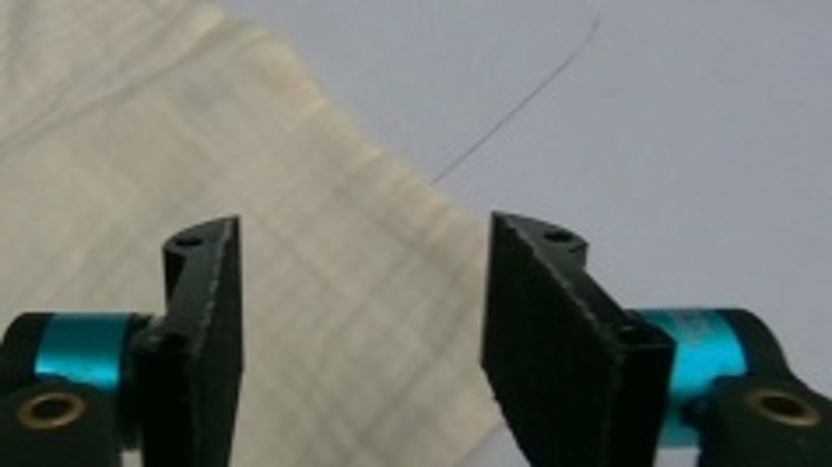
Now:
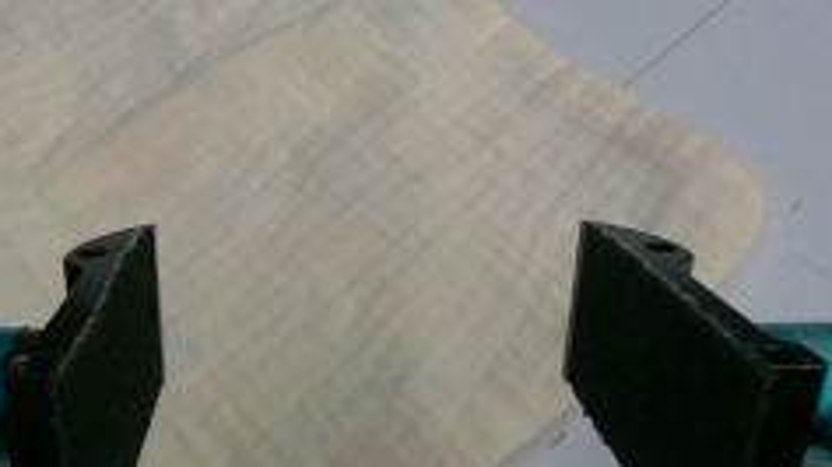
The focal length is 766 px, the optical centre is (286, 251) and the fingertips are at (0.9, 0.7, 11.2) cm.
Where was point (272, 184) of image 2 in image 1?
[62, 295]
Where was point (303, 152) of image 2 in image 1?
[98, 257]
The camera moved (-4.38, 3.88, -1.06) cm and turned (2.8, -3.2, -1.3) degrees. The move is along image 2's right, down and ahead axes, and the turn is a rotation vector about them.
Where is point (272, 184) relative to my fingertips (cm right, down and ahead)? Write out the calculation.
Match in image 1: (62, 295)
Lens distortion: small
With the camera's turn undone = (62, 295) rotated by (-2.8, 3.2, 1.3) degrees = (106, 327)
Parallax in x = 106 - 272 = -166 px
Pixels from centre = 106 - 286 = -180 px
Depth = (focal length * move right - pixels from centre * move ahead) / parallax = (766 * (-4.38) - (-180) * (-1.06)) / (-166) = (-3355.08 - 190.8) / (-166) = -3545.88 / (-166) = 21.4 cm
Right of the camera = (x - centre x) * depth / focal length = (272 - 286) * 21.4 / 766 = -0.4 cm
Down from the camera = (y - centre y) * depth / focal length = (184 - 251) * 21.4 / 766 = -1.9 cm
Offset = (right, down, depth) - fingertips = (-0.4, -1.9, 21.4) - (0.9, 0.7, 11.2) = (-1.3, -2.6, 10.2) cm
Would closing now pinch that exact spot? no
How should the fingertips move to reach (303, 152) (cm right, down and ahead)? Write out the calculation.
Match in image 1: (98, 257)
Lens distortion: small
With the camera's turn undone = (98, 257) rotated by (-2.8, 3.2, 1.3) degrees = (142, 290)
Parallax in x = 142 - 303 = -161 px
Pixels from centre = 142 - 286 = -144 px
Depth = (focal length * move right - pixels from centre * move ahead) / parallax = (766 * (-4.38) - (-144) * (-1.06)) / (-161) = (-3355.08 - 152.64) / (-161) = -3507.72 / (-161) = 21.8 cm
Right of the camera = (x - centre x) * depth / focal length = (303 - 286) * 21.8 / 766 = 0.5 cm
Down from the camera = (y - centre y) * depth / focal length = (152 - 251) * 21.8 / 766 = -2.8 cm
Offset = (right, down, depth) - fingertips = (0.5, -2.8, 21.8) - (0.9, 0.7, 11.2) = (-0.4, -3.5, 10.6) cm
Would closing now pinch that exact spot? no
